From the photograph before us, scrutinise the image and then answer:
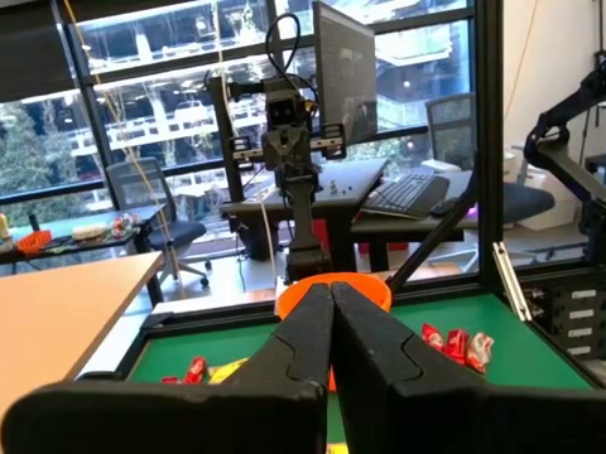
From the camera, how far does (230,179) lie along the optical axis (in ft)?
4.342

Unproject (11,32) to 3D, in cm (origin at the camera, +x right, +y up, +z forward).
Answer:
(-217.9, 146.1, 291.0)

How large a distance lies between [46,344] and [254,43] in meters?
2.971

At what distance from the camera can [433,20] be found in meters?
3.275

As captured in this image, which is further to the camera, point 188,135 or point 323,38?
point 188,135

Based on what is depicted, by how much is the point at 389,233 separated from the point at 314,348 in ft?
3.617

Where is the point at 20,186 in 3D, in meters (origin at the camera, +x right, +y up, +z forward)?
(-2.324, 0.337, 3.203)

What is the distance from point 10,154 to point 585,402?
3.955 m

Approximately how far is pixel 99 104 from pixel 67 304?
8.570ft

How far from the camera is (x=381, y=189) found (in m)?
1.384

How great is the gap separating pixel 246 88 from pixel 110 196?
250.5 cm

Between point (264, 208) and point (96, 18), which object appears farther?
point (96, 18)

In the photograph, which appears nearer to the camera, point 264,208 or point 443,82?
point 264,208

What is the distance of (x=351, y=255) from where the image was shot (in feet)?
4.052

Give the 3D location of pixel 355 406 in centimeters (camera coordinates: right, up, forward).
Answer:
(1.0, -3.4, 7.8)

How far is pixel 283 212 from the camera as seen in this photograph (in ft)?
3.894

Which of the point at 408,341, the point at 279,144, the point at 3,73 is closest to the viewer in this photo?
the point at 408,341

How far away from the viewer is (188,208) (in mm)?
3420

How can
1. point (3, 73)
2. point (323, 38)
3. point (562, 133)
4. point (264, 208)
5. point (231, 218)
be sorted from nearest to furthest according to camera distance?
point (562, 133), point (323, 38), point (264, 208), point (231, 218), point (3, 73)

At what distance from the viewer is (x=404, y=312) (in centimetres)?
81.9

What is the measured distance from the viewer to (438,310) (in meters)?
0.808

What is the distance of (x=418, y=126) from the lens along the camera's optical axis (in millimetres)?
3479

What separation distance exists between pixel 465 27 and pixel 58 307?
3.491 m
